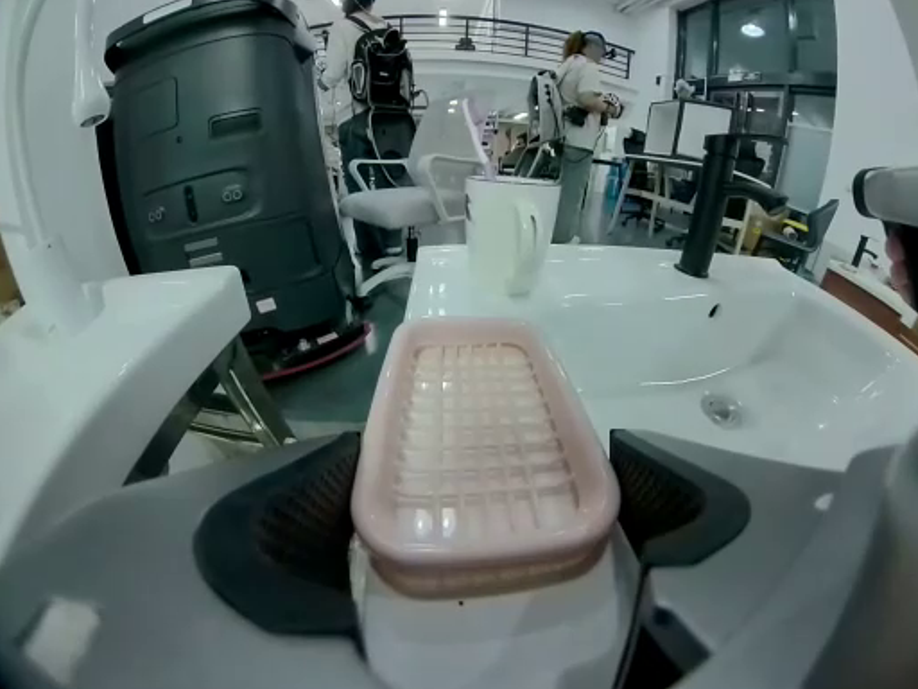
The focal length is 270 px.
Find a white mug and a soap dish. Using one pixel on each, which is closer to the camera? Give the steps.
White mug: pixel (504, 228), depth ≈ 19.2 cm
Soap dish: pixel (479, 429), depth ≈ 10.5 cm
Compare the depths: 10.5 < 19.2
Closer: soap dish
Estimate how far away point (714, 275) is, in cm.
30.4
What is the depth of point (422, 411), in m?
0.11
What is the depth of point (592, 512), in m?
0.07
